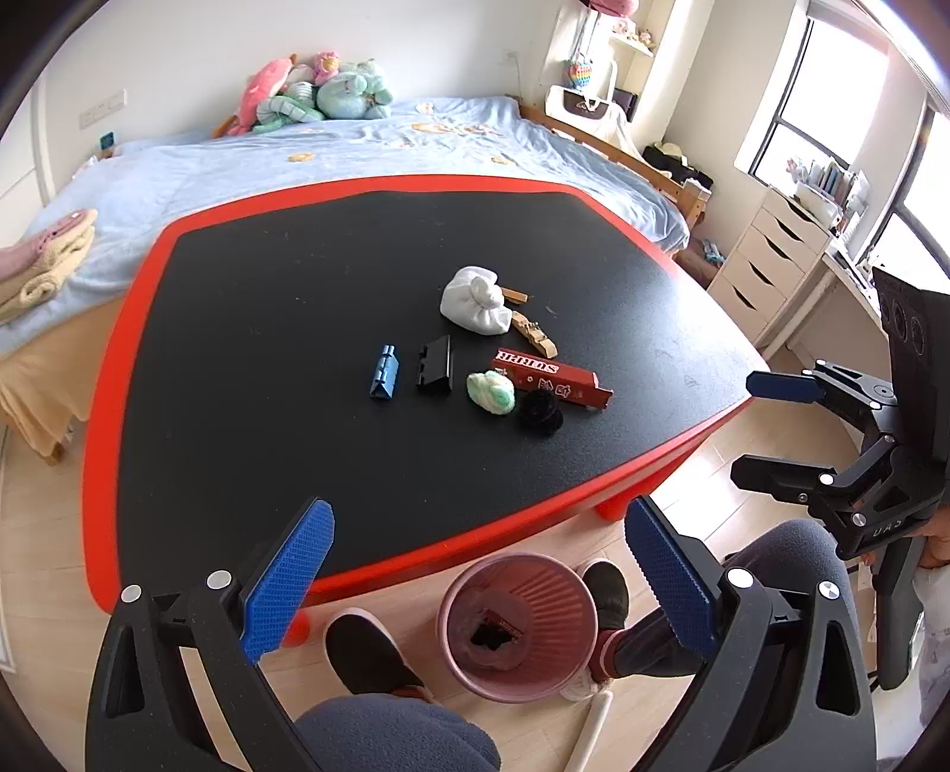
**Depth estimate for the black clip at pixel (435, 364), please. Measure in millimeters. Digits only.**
255

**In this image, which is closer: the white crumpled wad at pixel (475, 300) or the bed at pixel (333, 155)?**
white crumpled wad

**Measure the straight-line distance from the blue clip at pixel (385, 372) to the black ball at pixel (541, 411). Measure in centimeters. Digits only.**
10.6

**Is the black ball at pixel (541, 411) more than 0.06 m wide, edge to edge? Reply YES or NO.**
NO

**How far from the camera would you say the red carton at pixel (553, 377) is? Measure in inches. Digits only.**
10.4

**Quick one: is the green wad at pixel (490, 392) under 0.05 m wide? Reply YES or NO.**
YES

